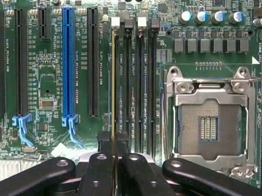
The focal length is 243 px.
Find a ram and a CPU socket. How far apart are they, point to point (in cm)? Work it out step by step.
Ram: at (113, 91), depth ≈ 19.7 cm
CPU socket: at (208, 122), depth ≈ 19.7 cm
Difference across the image ≈ 8.2 cm
Depth difference = 19.7 - 19.7 = 0.0 cm
Total distance = √(difference across the image² + depth difference²) = √(8.2² + 0.0²) = 8.2 cm
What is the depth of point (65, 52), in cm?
19.5
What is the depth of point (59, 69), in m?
0.205
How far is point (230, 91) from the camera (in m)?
0.195
